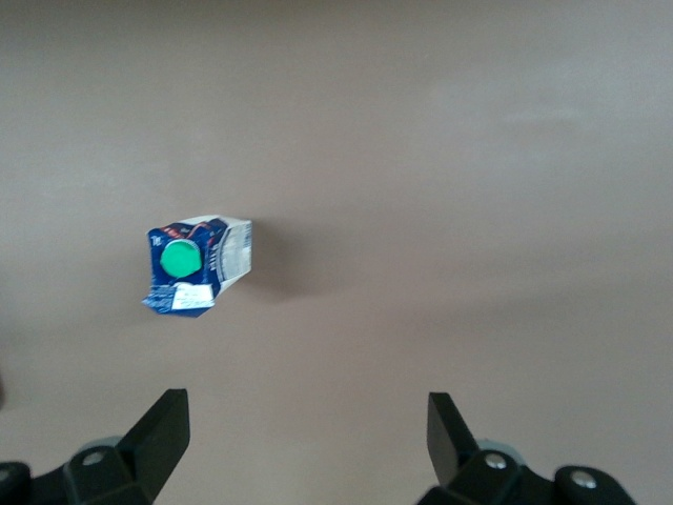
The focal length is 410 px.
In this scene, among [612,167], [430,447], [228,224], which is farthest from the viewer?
[612,167]

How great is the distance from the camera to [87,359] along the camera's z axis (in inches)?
22.34

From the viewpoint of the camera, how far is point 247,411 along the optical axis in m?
0.588

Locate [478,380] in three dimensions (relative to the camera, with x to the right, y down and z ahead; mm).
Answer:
(205, 185, 595)

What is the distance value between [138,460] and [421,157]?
1.647 feet

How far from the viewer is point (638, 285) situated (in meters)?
0.586

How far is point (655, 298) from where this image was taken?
58.9 cm

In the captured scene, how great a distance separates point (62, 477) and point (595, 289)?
2.142ft

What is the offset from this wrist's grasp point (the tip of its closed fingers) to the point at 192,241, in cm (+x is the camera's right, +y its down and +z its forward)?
(-12.3, -7.1, 20.7)

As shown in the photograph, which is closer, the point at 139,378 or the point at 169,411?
the point at 169,411

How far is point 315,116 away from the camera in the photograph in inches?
21.03

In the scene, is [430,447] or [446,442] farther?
[430,447]

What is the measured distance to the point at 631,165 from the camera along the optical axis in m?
0.561

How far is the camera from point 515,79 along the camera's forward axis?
53.9cm

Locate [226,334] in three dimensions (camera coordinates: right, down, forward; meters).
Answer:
(-0.158, 0.112, 0.571)

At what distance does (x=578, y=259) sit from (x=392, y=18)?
41.8 cm

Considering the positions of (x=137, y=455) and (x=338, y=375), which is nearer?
(x=137, y=455)

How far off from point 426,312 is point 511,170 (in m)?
0.228

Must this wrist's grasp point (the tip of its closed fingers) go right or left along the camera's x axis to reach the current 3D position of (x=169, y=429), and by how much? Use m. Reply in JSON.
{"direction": "left", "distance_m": 0.045}

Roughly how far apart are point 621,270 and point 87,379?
78.0 cm

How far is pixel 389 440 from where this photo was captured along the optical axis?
1.980 feet

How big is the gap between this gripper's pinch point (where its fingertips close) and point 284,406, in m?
0.460

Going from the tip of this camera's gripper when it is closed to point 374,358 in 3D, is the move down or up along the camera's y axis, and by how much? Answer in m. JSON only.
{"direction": "down", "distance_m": 0.090}

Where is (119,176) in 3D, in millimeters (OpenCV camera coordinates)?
(-290, -103, 534)

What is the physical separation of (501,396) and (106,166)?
64.0cm

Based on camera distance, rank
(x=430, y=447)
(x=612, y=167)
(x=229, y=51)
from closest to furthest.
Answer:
(x=430, y=447) → (x=229, y=51) → (x=612, y=167)

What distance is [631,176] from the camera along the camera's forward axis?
0.563 m
